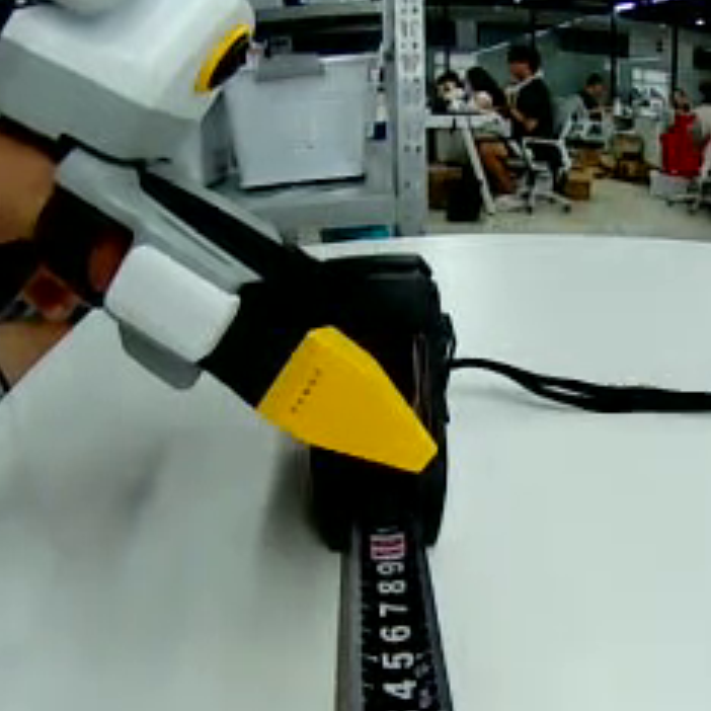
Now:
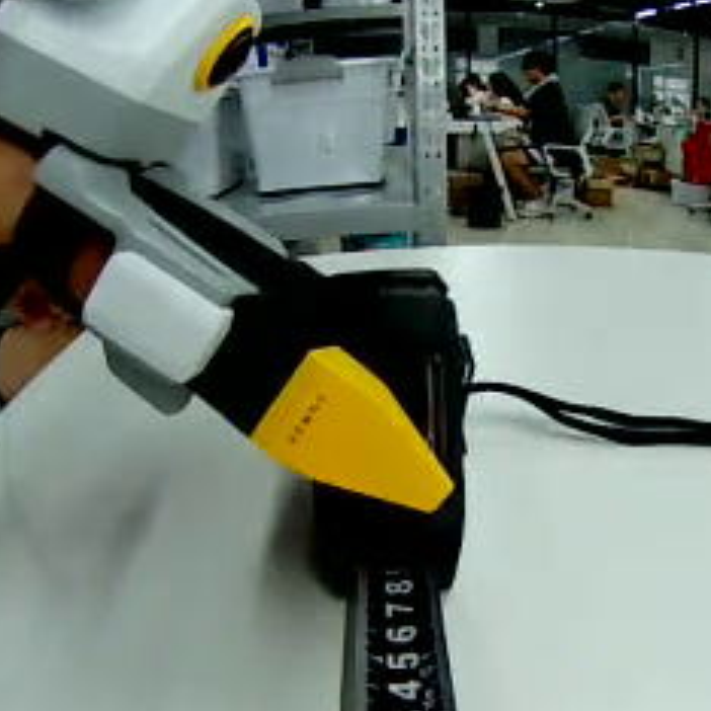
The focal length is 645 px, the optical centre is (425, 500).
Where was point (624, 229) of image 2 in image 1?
[603, 220]
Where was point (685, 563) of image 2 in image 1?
[660, 518]
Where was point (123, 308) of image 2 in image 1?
[140, 295]
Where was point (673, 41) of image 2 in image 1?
[651, 33]
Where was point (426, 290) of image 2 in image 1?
[411, 273]
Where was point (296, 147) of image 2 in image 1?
[278, 142]
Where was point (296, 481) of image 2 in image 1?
[294, 448]
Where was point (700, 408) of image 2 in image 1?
[667, 378]
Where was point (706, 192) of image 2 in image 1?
[684, 184]
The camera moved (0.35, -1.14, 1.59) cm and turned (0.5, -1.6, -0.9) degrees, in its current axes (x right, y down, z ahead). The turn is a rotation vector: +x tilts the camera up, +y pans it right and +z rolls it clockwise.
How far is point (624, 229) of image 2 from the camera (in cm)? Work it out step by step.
Same point in image 1: (603, 220)
Lens distortion: too large to triangulate
Depth by eye ≈ 393.5 cm
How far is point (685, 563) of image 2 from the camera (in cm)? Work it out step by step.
Same point in image 1: (660, 518)
Lens distortion: too large to triangulate
Depth by eye ≈ 20.4 cm
